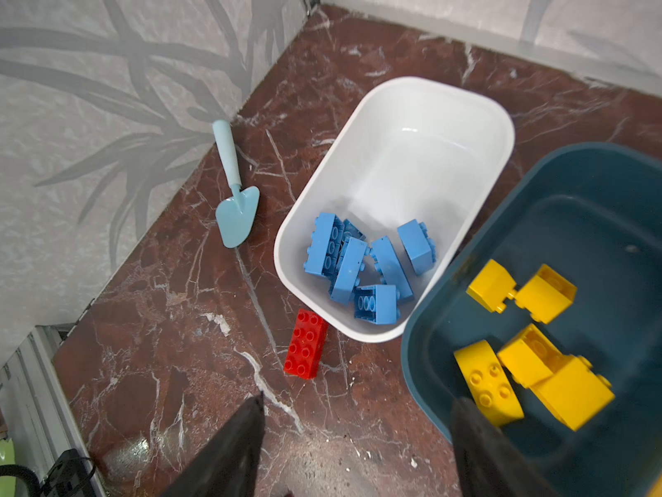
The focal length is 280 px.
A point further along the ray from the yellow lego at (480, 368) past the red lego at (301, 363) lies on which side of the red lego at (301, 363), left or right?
Left.

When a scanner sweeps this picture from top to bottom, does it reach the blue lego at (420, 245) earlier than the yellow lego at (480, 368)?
Yes.

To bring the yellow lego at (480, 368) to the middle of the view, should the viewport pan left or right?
Right.

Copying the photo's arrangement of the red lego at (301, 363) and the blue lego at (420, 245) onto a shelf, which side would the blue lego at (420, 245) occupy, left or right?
Right.

